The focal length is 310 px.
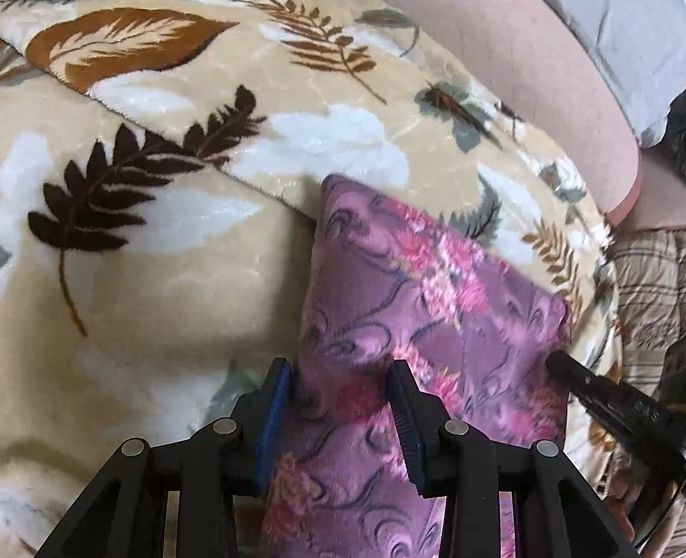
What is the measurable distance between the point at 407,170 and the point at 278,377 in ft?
0.60

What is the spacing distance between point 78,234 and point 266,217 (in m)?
0.10

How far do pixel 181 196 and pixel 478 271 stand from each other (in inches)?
6.55

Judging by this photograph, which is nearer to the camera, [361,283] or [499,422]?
[361,283]

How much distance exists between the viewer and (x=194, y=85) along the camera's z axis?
0.15 m

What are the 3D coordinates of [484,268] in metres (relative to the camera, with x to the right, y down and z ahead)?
(0.083, -0.007, 0.171)

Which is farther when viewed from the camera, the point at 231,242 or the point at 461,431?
the point at 231,242

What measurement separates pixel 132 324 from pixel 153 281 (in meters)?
0.02

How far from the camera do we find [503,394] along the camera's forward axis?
0.546 ft

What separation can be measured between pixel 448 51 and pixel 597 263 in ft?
1.42

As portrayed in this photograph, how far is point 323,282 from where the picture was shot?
0.418 ft

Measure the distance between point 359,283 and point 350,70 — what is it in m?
0.21

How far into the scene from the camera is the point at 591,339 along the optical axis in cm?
31.6

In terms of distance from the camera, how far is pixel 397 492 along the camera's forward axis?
96 mm

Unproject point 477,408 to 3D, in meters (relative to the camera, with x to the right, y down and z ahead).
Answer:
(0.073, 0.069, 0.148)

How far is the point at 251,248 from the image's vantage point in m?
0.15

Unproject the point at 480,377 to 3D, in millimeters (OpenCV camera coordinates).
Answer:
(75, 52, 153)

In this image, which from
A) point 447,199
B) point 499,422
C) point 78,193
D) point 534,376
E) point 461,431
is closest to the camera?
point 461,431

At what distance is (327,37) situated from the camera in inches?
9.09

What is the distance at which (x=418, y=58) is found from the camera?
0.29 m

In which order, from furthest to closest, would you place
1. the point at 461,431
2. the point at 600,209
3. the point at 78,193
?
the point at 600,209 > the point at 78,193 > the point at 461,431

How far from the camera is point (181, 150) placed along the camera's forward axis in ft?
0.48

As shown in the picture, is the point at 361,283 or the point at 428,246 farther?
the point at 428,246
